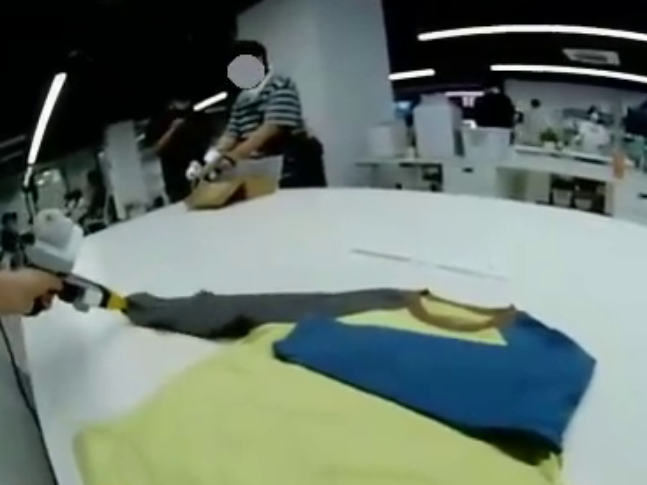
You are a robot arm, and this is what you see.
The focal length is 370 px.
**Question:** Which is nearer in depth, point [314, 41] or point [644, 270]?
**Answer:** point [644, 270]

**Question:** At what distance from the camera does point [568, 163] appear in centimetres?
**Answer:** 229.0

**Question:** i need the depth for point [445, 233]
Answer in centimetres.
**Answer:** 74.4

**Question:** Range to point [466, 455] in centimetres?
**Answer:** 21.4

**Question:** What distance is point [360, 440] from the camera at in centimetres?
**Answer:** 24.7

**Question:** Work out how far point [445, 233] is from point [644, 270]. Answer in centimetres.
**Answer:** 40.9

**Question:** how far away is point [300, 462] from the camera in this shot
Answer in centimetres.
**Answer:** 23.2

